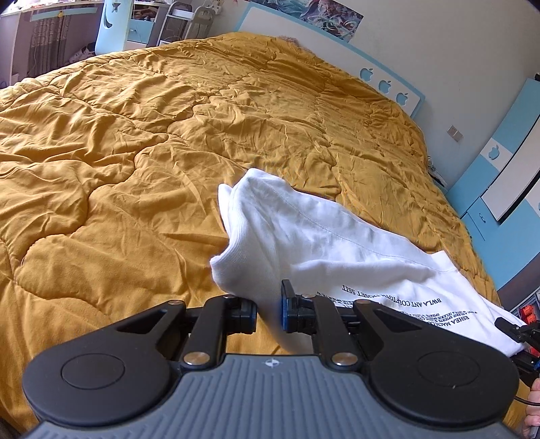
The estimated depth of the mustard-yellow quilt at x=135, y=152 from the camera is 32.5 cm.
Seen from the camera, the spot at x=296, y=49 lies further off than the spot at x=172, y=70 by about 66.5 cm.
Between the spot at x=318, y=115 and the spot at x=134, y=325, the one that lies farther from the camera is the spot at x=318, y=115.
